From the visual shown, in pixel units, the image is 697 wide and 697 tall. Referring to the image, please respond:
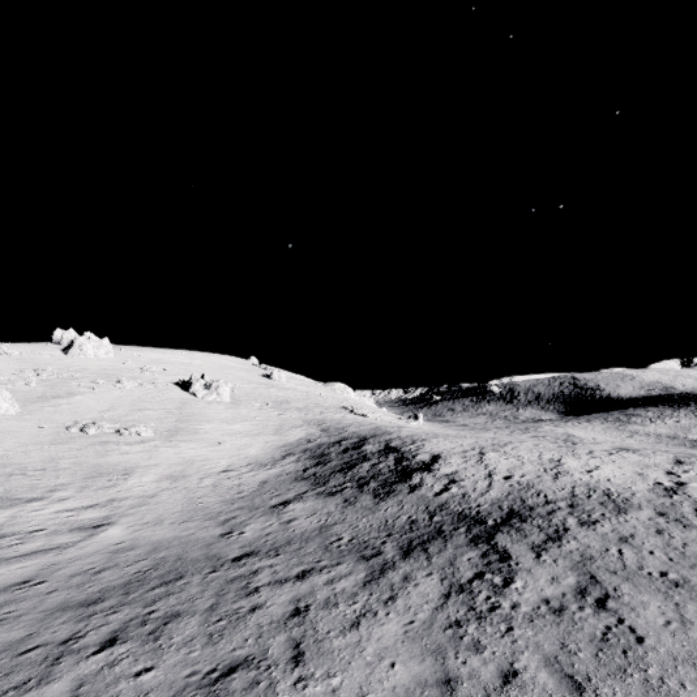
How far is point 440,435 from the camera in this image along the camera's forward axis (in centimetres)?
3788

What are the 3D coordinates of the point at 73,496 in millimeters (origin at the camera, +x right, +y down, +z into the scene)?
(-14871, 7981, 22173)

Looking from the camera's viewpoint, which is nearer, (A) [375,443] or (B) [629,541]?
(B) [629,541]

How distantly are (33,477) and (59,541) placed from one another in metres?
10.5

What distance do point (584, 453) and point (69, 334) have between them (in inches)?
2727

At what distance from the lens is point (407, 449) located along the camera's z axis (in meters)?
30.6

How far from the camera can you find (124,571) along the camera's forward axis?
13.3 meters

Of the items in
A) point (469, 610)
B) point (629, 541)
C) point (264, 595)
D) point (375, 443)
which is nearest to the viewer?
point (469, 610)

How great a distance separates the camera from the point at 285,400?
6285 centimetres

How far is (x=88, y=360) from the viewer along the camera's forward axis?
57651mm

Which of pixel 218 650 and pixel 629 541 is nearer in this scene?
pixel 218 650

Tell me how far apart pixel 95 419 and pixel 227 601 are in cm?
3336

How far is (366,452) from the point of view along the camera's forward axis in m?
31.6

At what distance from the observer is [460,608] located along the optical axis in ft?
33.8

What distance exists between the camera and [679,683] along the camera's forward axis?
7.61m

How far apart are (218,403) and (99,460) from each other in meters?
23.4

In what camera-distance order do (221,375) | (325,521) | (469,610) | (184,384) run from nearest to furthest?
(469,610)
(325,521)
(184,384)
(221,375)

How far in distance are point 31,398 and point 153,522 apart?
31.2 m

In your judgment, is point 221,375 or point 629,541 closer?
point 629,541

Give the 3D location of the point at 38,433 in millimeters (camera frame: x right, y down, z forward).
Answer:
(-24409, 6728, 31823)

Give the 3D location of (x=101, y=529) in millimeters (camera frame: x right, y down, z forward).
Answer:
(-10654, 7737, 17785)

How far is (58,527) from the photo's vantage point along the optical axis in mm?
17949

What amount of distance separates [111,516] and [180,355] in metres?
61.8
